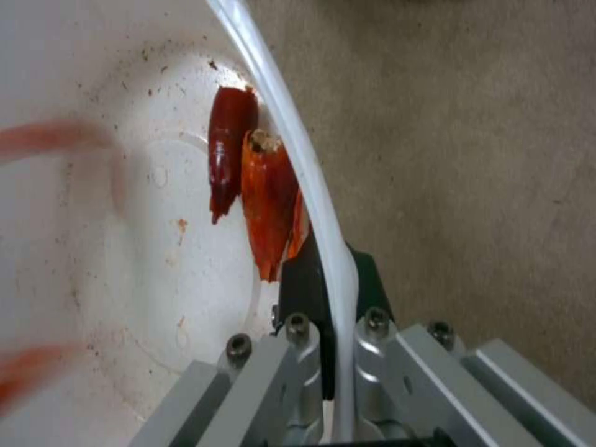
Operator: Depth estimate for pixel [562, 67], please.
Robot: 0.545 m
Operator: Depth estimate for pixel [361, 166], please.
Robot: 0.714 m
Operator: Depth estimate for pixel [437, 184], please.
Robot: 0.647 m
